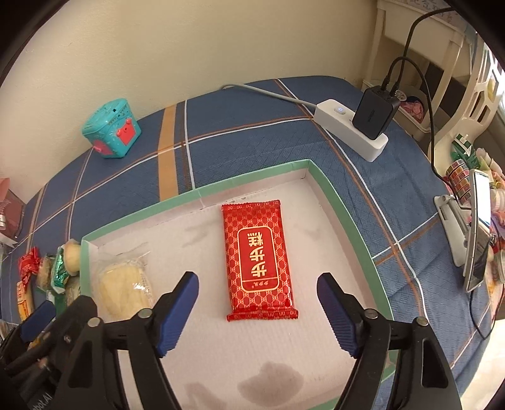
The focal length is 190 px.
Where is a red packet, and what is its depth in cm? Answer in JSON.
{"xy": [256, 256], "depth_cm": 16.9}
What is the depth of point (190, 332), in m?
0.15
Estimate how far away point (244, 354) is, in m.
0.14
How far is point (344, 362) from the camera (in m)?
0.13
